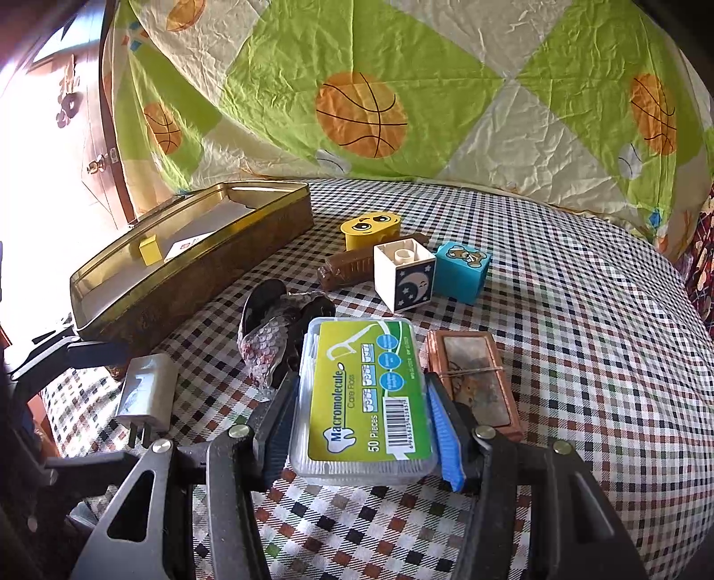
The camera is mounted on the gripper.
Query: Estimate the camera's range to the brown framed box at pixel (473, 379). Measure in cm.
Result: 12.6 cm
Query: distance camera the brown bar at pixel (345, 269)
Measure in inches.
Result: 8.1 in
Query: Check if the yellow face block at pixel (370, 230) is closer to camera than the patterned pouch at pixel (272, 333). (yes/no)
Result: no
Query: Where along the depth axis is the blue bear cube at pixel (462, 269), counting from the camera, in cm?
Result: 18.4 cm
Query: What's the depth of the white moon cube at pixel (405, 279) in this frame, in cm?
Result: 17.1 cm
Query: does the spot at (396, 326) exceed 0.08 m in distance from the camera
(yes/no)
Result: yes
